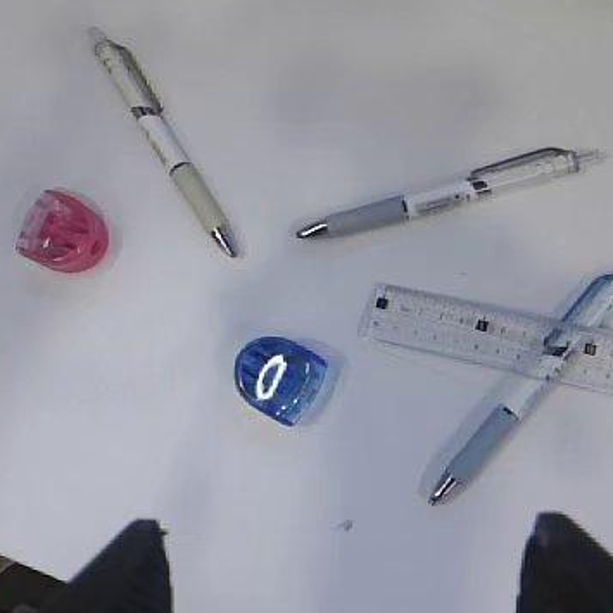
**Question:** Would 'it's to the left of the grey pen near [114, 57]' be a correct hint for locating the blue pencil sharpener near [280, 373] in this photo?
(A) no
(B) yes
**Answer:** A

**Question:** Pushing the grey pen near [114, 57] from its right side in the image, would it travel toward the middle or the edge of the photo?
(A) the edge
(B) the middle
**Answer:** A

